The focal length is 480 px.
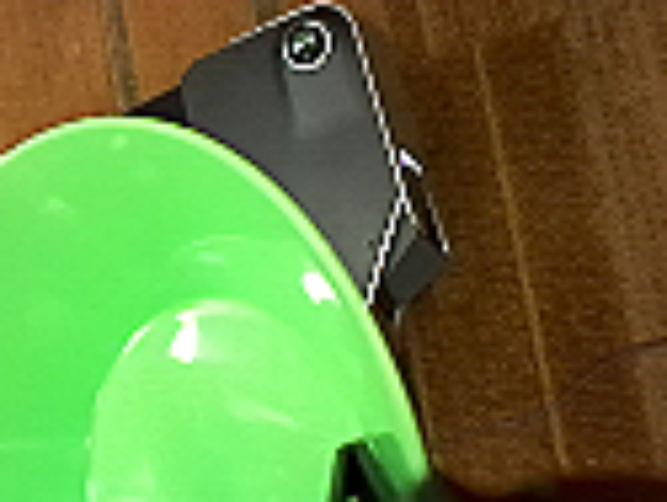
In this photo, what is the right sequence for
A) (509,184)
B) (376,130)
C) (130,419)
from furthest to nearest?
(509,184) > (376,130) > (130,419)

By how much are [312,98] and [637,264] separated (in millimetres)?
483

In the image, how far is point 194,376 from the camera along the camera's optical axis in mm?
177

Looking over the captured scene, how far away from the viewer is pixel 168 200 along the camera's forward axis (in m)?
0.16

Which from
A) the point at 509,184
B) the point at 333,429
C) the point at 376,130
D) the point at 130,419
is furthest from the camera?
the point at 509,184

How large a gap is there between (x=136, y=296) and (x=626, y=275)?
0.68m

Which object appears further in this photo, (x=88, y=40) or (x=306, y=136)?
(x=88, y=40)

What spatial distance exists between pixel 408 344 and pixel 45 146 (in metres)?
0.67

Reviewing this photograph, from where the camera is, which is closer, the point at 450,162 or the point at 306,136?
the point at 306,136

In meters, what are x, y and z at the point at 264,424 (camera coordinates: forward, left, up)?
(0.165, 0.024, -0.060)

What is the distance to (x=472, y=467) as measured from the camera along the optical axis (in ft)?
2.41

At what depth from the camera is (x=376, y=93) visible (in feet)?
1.71

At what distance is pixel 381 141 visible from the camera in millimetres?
511

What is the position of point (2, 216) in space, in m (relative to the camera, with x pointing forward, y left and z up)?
(0.158, 0.114, 0.012)

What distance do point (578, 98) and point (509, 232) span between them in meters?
0.20

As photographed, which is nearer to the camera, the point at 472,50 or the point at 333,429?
the point at 333,429

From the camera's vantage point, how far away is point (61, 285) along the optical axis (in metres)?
0.17

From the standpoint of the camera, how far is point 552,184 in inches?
27.35

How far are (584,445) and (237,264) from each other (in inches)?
27.49

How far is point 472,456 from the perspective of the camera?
2.409ft

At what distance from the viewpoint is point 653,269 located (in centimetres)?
66.5

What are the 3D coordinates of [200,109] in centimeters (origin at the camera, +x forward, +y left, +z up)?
(58.9, 16.6, 17.6)

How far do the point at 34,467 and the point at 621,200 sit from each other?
718 millimetres
